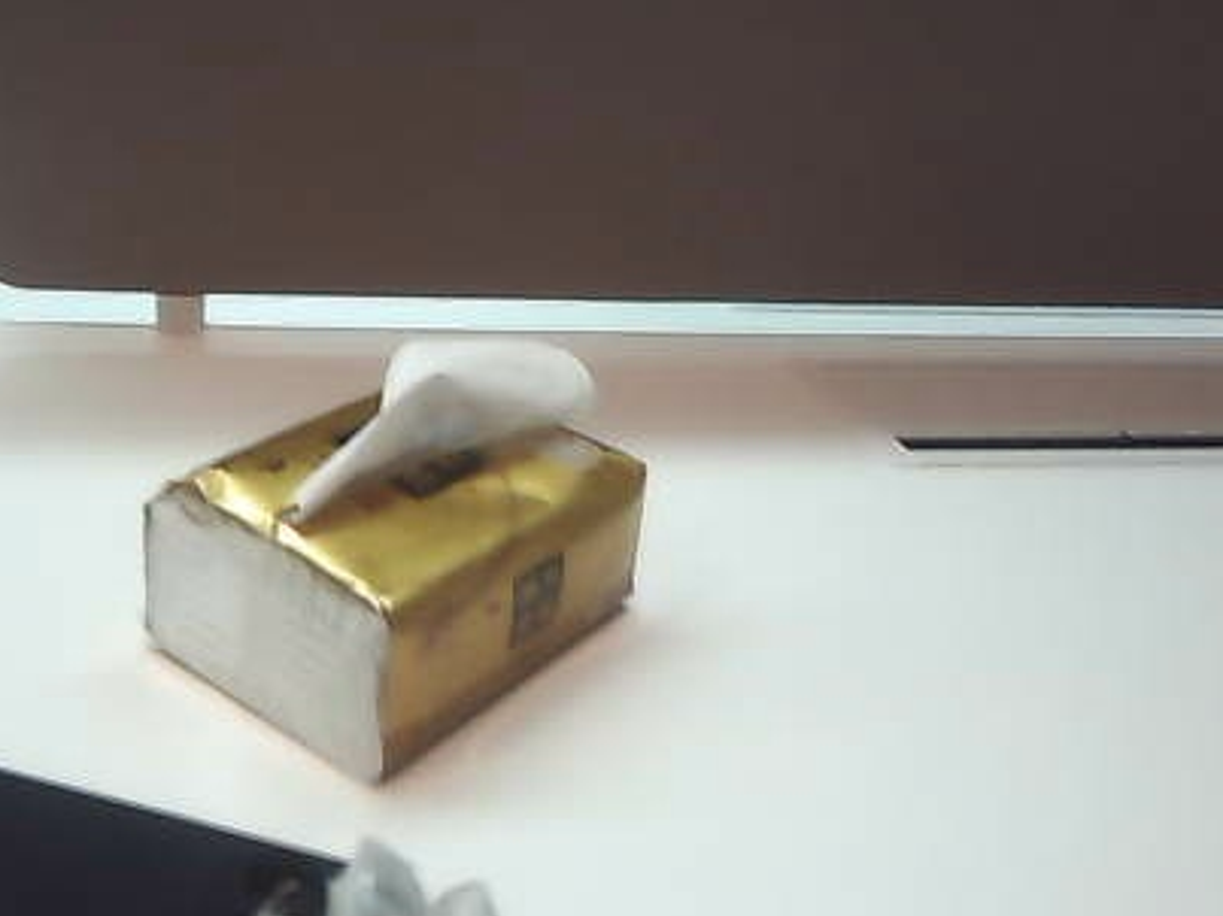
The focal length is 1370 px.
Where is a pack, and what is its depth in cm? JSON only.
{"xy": [399, 580], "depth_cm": 37.5}
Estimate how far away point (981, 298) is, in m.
0.743
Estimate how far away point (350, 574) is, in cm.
37.4
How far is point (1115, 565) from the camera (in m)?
0.541
